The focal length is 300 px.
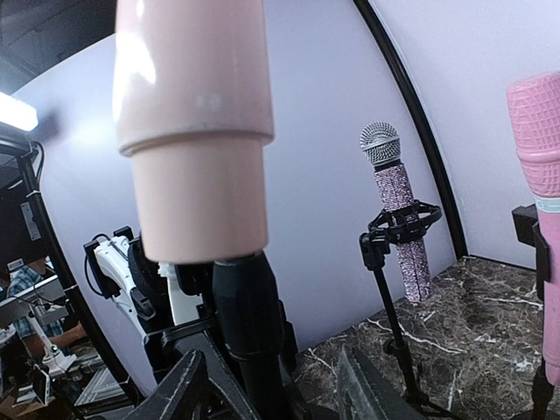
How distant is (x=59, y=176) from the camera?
0.610 m

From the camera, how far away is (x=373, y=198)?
0.735m

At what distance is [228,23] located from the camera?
6.4 cm

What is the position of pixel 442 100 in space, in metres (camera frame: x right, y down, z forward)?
(0.429, -0.278, 0.637)

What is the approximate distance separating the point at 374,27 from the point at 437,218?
661mm

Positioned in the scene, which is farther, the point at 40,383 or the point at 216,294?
the point at 40,383

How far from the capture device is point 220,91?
0.211 feet

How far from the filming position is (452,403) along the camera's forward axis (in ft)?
1.077

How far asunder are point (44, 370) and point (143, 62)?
30.62 inches

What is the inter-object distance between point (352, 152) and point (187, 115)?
705 millimetres

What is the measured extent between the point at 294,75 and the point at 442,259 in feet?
2.166

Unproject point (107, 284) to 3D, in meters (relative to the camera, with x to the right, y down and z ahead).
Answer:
(-0.288, 0.129, 0.460)

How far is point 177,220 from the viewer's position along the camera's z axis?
0.065 meters

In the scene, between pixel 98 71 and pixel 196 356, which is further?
pixel 98 71

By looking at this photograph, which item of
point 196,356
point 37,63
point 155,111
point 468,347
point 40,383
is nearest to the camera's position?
point 155,111

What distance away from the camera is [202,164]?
0.215ft

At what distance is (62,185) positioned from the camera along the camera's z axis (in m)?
0.613
